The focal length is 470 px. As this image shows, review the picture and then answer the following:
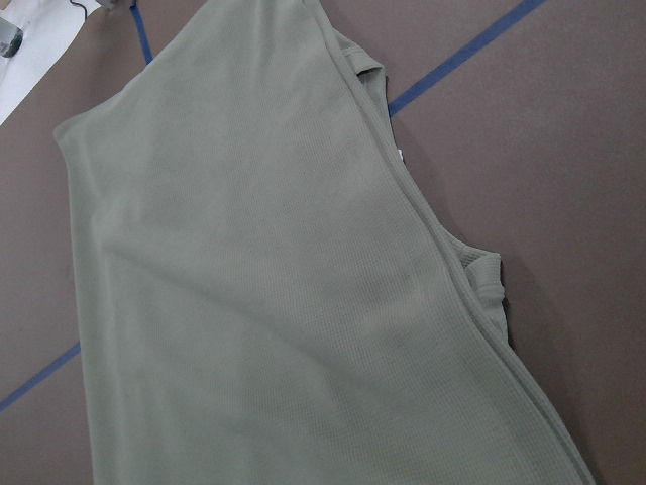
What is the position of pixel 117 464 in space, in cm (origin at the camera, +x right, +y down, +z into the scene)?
(-16.4, 17.7, 36.9)

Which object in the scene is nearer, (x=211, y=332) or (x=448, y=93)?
(x=448, y=93)

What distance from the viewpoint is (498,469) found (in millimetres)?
230

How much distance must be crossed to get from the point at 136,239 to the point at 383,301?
25.2 centimetres

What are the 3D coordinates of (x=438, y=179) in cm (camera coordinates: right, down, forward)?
(7.0, -3.8, 28.7)

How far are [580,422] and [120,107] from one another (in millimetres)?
498

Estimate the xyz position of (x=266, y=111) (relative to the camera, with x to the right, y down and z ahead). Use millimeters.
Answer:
(-47, -106, 381)

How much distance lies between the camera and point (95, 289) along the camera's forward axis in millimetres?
441

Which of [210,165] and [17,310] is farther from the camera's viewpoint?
[17,310]

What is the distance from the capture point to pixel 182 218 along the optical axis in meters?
0.398

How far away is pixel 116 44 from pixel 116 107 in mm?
92

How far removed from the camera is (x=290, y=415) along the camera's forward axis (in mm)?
299

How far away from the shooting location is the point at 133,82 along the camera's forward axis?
0.501 m

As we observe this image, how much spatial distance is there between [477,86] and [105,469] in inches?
15.66

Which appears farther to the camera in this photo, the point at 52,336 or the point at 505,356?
the point at 52,336

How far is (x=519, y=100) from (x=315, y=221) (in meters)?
0.148

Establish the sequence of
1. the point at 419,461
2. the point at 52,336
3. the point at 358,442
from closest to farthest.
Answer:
the point at 419,461 → the point at 358,442 → the point at 52,336

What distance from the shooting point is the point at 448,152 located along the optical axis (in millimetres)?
287

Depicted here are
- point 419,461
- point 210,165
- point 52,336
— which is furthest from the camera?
point 52,336

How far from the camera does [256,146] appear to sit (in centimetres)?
37.5

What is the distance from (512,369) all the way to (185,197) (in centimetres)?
29.2

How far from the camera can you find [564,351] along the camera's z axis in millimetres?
229

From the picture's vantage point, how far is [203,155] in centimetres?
40.9
